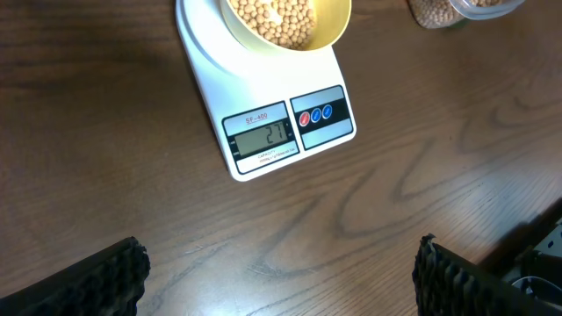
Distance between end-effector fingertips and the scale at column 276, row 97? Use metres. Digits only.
0.209
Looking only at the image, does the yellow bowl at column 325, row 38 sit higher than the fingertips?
yes
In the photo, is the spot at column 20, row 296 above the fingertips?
no
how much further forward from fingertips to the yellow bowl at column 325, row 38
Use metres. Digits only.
0.211
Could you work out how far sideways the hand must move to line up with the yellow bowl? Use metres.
0.038 right
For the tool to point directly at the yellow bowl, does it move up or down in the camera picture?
up
